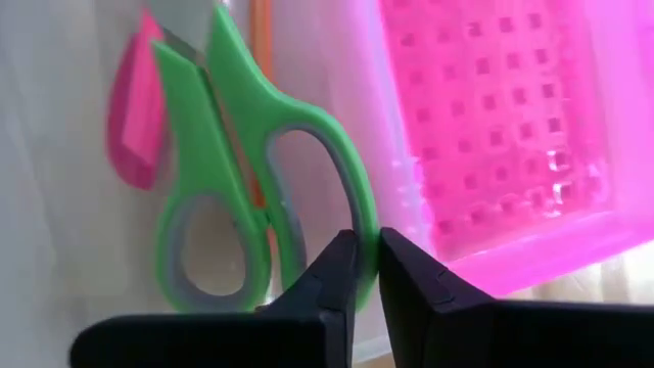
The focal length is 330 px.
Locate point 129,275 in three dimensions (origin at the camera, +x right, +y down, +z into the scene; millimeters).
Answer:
(-75, 34, 123)

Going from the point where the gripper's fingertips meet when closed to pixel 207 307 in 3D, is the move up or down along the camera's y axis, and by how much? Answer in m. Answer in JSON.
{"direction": "down", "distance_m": 0.022}

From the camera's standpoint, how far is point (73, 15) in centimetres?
11.8

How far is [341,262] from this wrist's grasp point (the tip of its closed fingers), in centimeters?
3.1

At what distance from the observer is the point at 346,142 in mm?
98

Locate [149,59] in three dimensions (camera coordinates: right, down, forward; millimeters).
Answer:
(-59, -41, 108)

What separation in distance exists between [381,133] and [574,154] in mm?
103

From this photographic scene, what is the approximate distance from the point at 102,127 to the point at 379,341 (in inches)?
5.24

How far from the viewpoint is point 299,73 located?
128mm

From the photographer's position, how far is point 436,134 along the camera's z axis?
144 mm

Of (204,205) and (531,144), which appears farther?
(531,144)

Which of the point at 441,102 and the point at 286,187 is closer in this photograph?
the point at 286,187

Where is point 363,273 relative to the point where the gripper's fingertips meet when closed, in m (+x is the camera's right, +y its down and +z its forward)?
(-0.001, 0.007, -0.014)

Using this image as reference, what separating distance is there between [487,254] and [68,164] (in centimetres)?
17.2

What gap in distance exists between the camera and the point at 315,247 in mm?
127

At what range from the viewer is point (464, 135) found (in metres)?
0.147

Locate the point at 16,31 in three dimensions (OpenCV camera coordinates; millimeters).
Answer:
(-109, -54, 114)

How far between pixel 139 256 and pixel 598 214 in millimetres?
206

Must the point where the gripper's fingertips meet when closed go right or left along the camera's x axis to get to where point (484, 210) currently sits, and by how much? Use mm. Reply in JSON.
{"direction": "right", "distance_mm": 59}

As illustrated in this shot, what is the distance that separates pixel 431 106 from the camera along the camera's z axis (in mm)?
144

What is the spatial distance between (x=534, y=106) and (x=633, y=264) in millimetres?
105

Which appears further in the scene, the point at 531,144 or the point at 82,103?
the point at 531,144

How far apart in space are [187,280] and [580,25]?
0.210 m

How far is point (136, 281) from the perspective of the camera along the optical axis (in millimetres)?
124

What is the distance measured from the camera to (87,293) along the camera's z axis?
12.0 cm
